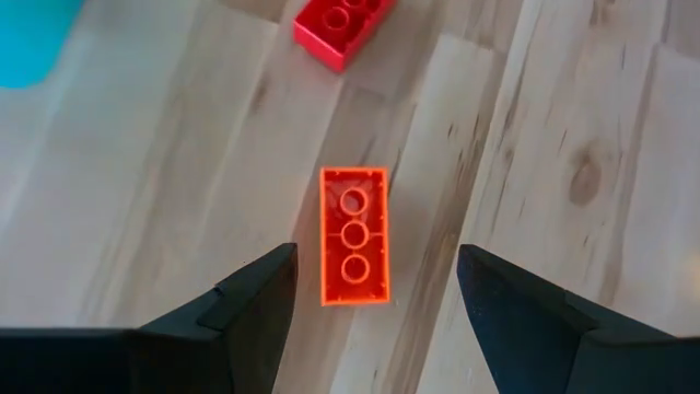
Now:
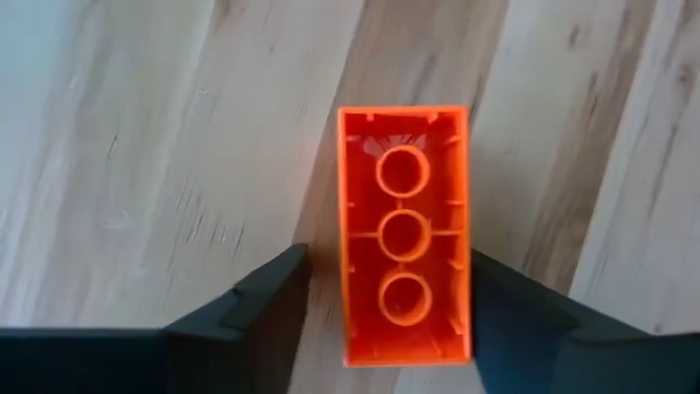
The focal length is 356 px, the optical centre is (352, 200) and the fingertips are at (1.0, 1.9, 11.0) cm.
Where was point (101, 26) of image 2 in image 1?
[182, 107]
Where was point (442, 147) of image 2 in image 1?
[375, 188]
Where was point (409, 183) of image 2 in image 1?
[357, 207]
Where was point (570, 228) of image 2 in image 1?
[449, 237]
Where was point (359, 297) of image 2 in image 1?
[331, 267]
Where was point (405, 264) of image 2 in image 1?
[355, 250]
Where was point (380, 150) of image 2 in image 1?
[342, 190]
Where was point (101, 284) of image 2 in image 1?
[171, 260]
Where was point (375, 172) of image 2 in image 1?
[340, 201]
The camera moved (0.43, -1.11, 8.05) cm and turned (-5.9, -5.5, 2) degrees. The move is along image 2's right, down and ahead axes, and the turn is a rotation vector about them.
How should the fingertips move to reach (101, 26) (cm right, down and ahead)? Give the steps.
In image 1: (182, 107)
Lens distortion: small
With the camera's turn undone = (182, 107) rotated by (5.9, 5.5, -2) degrees = (214, 77)
Shift in x = 214 - 101 = 113 px
Pixels from centre = 214 - 352 = -138 px
Depth = (focal length × move right - pixels from centre × move ahead) / shift = (356 × 0.43 - (-138) × 8.05) / 113 = (153.08 - (-1110.9)) / 113 = 1263.98 / 113 = 11.2 cm
Right of the camera = (x - centre x) × depth / focal length = (101 - 352) × 11.2 / 356 = -7.9 cm
Down from the camera = (y - centre y) × depth / focal length = (26 - 200) × 11.2 / 356 = -5.5 cm
Offset = (right, down, depth) - fingertips = (-7.9, -5.5, 11.2) - (1.0, 1.9, 11.0) = (-8.9, -7.4, 0.2) cm
Between the fingers? no
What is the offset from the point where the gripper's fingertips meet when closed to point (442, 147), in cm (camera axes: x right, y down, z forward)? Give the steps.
In image 1: (375, 188)
Lens distortion: small
With the camera's turn undone = (375, 188) rotated by (5.9, 5.5, -2) degrees = (409, 149)
Shift in x = 409 - 442 = -33 px
Pixels from centre = 409 - 352 = 57 px
Depth = (focal length × move right - pixels from centre × move ahead) / shift = (356 × 0.43 - 57 × 8.05) / (-33) = (153.08 - 458.85) / (-33) = -305.77 / (-33) = 9.3 cm
Right of the camera = (x - centre x) × depth / focal length = (442 - 352) × 9.3 / 356 = 2.4 cm
Down from the camera = (y - centre y) × depth / focal length = (147 - 200) × 9.3 / 356 = -1.4 cm
Offset = (right, down, depth) - fingertips = (2.4, -1.4, 9.3) - (1.0, 1.9, 11.0) = (1.4, -3.3, -1.7) cm
Between the fingers? no
